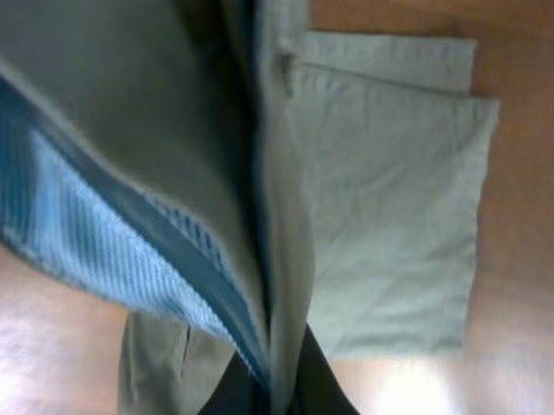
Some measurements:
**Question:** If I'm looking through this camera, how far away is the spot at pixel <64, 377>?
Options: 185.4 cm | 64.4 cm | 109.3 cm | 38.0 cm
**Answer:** 38.0 cm

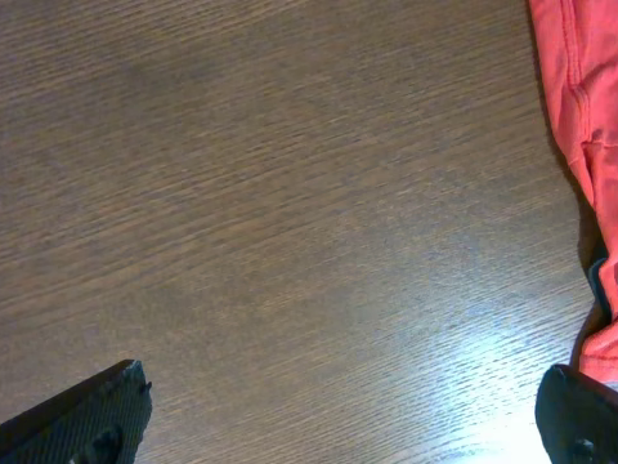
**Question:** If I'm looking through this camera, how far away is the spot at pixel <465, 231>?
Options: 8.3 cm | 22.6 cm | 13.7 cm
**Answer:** 22.6 cm

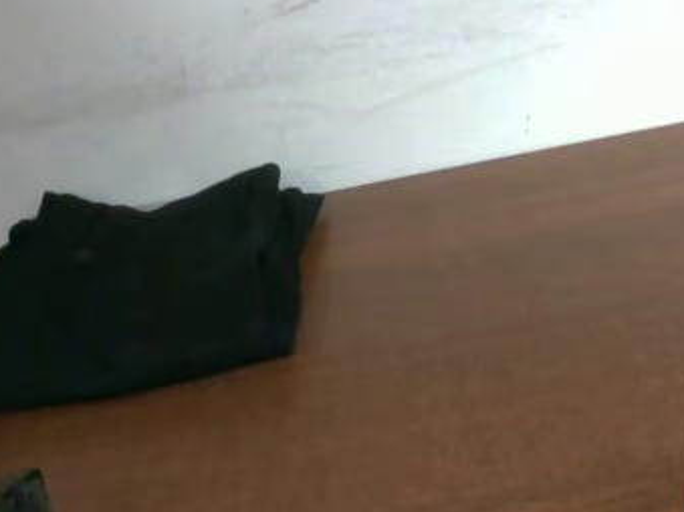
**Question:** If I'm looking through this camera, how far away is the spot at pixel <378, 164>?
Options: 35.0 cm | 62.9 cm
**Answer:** 62.9 cm

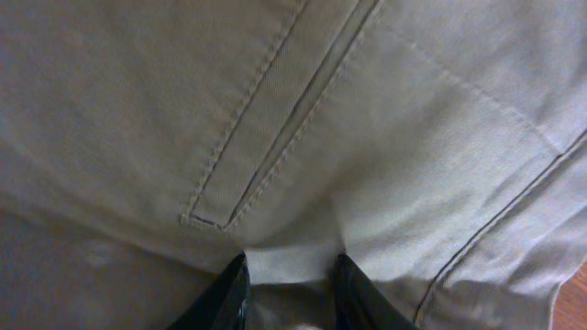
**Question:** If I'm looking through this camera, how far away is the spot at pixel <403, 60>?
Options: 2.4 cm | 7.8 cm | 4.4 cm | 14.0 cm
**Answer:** 7.8 cm

